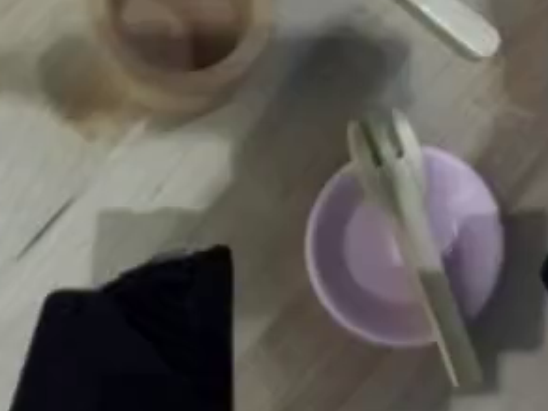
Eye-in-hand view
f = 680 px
In camera coordinates, point x=197, y=173 has a depth of 26.5 centimeters.
The distance from the camera to the pink plate near x=365, y=252 is 27.2 centimeters.
The distance from the camera to point x=109, y=218 is 26.1 centimeters.
Seen from the camera, point x=425, y=321 lies at a depth of 27.2 centimeters.
The segment joining point x=425, y=321 and the pink plate near x=365, y=252 has a length of 3.6 centimeters.
Seen from the camera, point x=524, y=340 lies at a depth of 29.0 centimeters.
